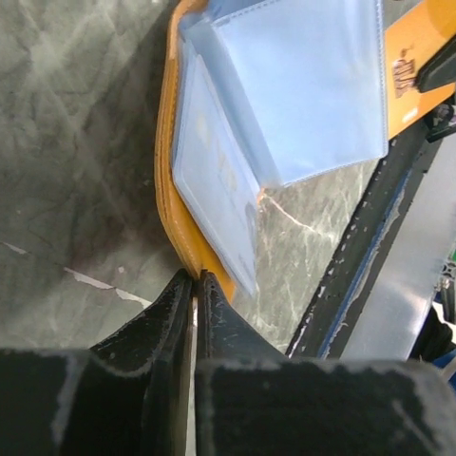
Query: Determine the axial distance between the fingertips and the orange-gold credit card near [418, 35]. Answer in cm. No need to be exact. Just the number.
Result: 8
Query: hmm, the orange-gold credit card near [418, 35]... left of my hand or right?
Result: right
